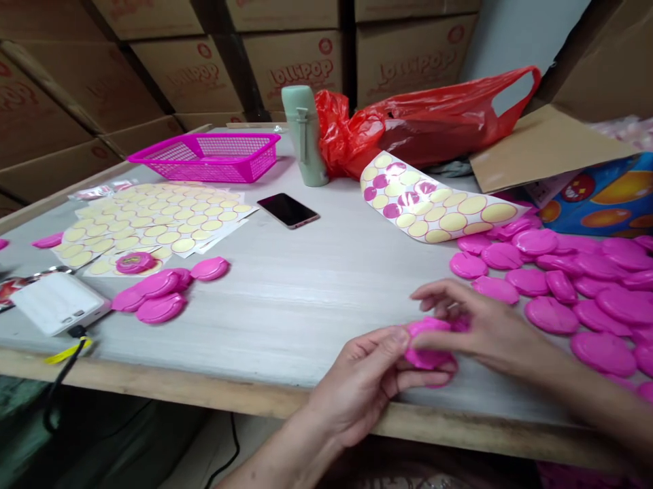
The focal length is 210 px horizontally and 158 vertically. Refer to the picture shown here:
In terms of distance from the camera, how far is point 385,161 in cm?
45.8

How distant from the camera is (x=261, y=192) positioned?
56.2cm

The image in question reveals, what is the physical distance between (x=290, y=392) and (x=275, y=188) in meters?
0.54

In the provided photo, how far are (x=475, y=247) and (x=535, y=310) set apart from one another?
13.8cm

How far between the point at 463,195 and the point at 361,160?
25.5 centimetres

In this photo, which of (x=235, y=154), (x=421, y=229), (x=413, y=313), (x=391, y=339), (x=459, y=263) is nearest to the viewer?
(x=391, y=339)

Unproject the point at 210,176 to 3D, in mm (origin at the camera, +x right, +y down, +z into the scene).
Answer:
(-317, -251, 624)

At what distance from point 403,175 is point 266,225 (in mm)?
317

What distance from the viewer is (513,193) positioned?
43.2cm

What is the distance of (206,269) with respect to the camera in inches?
14.36

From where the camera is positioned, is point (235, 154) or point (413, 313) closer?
point (413, 313)

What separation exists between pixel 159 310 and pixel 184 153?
0.69 m

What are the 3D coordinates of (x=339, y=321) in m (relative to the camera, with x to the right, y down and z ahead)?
(0.019, 0.138, 0.287)

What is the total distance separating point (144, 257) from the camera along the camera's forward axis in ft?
1.32

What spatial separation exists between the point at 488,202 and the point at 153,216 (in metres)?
0.64

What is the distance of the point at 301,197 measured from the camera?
52.6 cm

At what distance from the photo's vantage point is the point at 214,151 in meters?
0.78

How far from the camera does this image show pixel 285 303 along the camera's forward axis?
31.9 cm

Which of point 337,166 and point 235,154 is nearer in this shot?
point 337,166

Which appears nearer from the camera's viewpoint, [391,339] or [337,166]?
[391,339]

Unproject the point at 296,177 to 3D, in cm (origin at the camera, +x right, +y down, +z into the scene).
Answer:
(-8.2, -25.4, 61.9)

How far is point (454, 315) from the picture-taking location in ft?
0.76

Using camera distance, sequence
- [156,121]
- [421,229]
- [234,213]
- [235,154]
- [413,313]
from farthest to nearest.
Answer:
[156,121], [235,154], [234,213], [421,229], [413,313]
